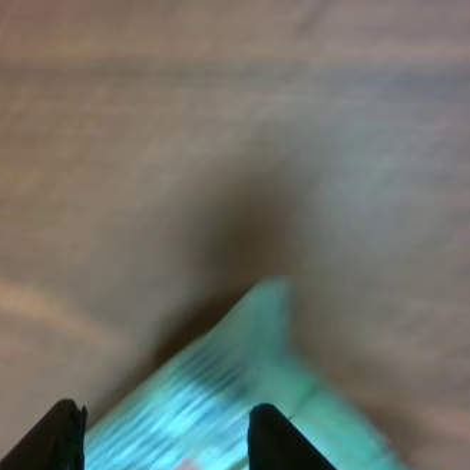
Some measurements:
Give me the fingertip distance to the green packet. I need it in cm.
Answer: The Euclidean distance from the gripper fingertips to the green packet is 5.5 centimeters.
